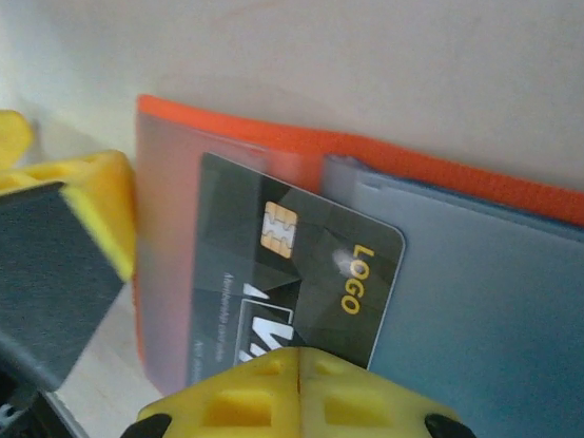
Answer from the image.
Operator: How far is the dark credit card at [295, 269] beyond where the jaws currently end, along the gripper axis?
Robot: Looks like 0.5 inches.
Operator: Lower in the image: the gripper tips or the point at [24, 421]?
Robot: In the image, the point at [24, 421] appears lower than the gripper tips.
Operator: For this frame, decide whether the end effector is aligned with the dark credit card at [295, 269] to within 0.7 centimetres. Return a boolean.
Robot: false
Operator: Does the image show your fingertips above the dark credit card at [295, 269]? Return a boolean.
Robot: False.
